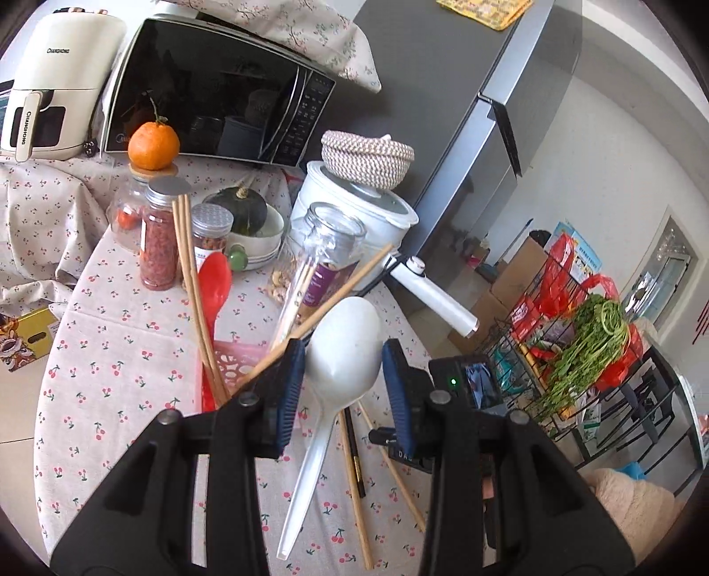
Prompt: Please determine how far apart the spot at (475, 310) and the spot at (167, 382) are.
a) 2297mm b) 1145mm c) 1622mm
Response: b) 1145mm

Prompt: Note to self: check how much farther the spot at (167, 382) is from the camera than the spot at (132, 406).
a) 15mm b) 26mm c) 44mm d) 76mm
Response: c) 44mm

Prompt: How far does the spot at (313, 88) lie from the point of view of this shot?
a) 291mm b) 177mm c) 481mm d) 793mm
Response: c) 481mm

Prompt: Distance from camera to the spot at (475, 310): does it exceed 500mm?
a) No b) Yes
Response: b) Yes

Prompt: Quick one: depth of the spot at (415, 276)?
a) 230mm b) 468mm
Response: b) 468mm

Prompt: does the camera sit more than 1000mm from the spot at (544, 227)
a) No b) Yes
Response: b) Yes

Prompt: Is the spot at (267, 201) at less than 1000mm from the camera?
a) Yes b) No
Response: a) Yes

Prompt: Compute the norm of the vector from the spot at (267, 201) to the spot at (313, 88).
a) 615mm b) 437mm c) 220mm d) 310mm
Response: d) 310mm

